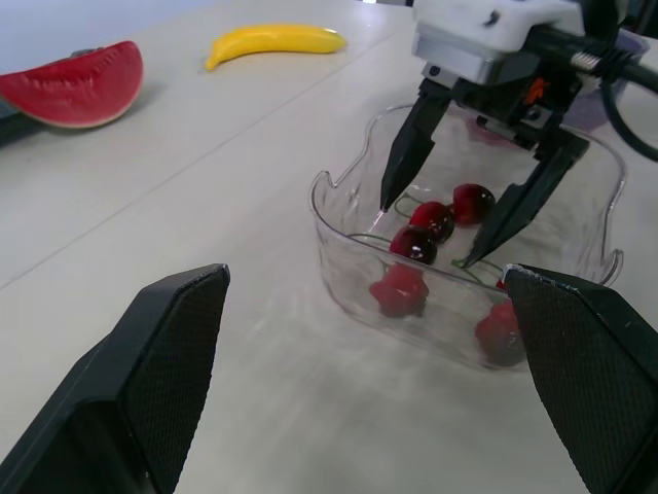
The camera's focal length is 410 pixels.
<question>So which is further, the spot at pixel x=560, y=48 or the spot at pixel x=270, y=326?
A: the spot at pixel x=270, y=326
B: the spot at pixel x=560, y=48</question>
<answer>A</answer>
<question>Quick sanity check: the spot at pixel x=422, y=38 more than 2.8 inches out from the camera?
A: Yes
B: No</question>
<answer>A</answer>
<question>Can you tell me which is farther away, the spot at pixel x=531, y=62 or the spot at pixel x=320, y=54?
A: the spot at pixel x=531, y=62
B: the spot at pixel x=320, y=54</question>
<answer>B</answer>
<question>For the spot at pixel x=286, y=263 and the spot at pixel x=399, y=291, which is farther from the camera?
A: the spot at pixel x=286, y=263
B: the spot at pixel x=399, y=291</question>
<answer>A</answer>
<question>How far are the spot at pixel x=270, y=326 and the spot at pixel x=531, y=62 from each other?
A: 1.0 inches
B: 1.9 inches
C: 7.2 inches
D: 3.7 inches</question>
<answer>C</answer>
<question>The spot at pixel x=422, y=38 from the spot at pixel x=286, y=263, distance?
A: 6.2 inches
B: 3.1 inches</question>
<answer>A</answer>
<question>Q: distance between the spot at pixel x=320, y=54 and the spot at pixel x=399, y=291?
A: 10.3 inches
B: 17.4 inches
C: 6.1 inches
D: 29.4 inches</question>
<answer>B</answer>
